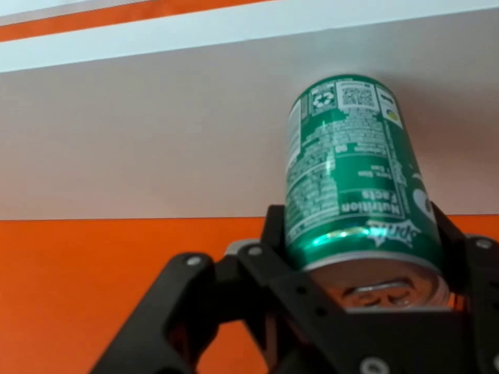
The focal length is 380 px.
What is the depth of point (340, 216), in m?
0.121
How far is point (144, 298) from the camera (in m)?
0.100
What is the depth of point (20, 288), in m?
0.386
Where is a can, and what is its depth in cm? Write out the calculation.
Pixel: (359, 166)
Edges: (284, 208), (424, 186)
Span in pixels = sqrt((424 - 284)^2 + (208 - 186)^2) = 142 px
Actual span: about 5.2 cm
Distance = focal length * actual span / span in pixels = 380 * 5.2 / 142 = 13.9 cm
